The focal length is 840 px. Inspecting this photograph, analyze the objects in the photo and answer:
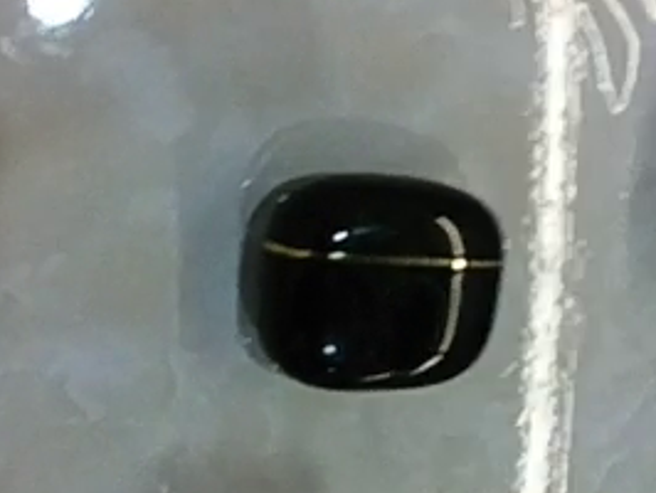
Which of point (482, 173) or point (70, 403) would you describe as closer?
point (70, 403)

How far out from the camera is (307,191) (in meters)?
0.164

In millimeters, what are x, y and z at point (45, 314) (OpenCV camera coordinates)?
(-56, 13, 161)

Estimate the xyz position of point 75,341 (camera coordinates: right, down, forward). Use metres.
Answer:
(-0.051, 0.019, 0.165)

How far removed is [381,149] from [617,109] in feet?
0.228

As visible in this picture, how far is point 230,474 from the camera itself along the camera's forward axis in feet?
0.602

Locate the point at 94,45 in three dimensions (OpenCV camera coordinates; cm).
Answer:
(-4.5, -3.9, 15.6)

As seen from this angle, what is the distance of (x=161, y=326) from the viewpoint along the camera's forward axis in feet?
0.562

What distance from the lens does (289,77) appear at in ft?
0.566

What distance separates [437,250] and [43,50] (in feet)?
0.285

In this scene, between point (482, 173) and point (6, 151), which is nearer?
point (6, 151)

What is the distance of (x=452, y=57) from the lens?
18.7 cm

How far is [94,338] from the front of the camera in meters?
0.166

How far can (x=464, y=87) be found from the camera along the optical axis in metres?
0.189

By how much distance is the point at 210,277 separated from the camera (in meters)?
0.174

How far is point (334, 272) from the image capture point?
161 mm

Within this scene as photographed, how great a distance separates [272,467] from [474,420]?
5.5 centimetres

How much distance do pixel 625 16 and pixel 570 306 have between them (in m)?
0.078

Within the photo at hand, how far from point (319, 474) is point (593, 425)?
84 millimetres

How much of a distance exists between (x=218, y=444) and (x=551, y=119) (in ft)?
0.363
